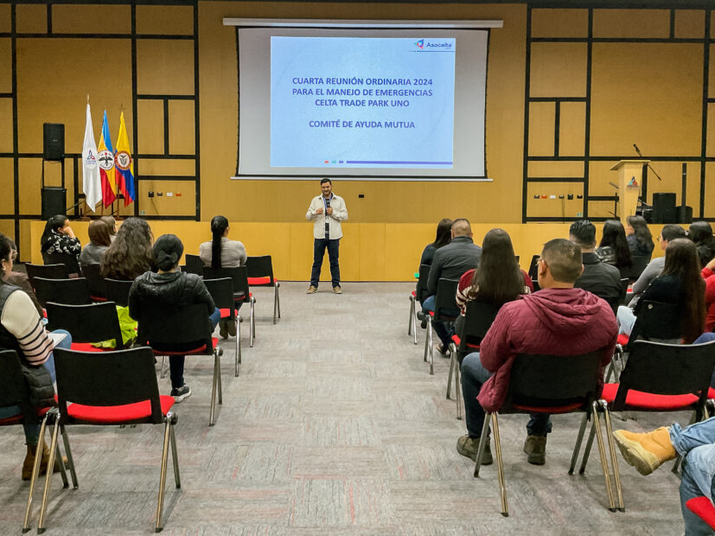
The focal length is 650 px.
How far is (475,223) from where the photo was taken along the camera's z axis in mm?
10069

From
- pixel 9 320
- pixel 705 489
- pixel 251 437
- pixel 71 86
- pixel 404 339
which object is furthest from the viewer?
pixel 71 86

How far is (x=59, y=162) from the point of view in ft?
33.5

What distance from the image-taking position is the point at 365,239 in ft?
32.0

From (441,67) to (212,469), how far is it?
8164 mm

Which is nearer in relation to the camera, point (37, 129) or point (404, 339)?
point (404, 339)

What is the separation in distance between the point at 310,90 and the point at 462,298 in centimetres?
673

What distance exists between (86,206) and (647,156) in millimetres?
9006

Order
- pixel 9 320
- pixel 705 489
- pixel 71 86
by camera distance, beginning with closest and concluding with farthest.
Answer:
pixel 705 489
pixel 9 320
pixel 71 86

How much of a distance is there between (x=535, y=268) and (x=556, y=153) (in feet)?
14.9

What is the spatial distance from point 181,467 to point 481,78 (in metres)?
8.45

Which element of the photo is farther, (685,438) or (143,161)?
(143,161)

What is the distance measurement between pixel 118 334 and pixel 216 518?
156 cm

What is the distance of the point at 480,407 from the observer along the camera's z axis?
3170 mm

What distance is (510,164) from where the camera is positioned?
10304 millimetres

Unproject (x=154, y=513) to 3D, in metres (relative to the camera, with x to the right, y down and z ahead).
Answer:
(-0.83, 1.01, 2.63)

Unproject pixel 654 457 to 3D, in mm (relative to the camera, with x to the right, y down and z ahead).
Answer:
(962, 616, 2115)

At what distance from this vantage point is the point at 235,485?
292 cm

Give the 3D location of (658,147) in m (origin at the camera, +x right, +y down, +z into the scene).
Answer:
(4.85, -1.94, 10.50)

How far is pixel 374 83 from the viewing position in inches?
386

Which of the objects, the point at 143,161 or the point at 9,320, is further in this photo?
the point at 143,161

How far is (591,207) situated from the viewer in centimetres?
1048

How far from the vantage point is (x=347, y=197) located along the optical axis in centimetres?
1022
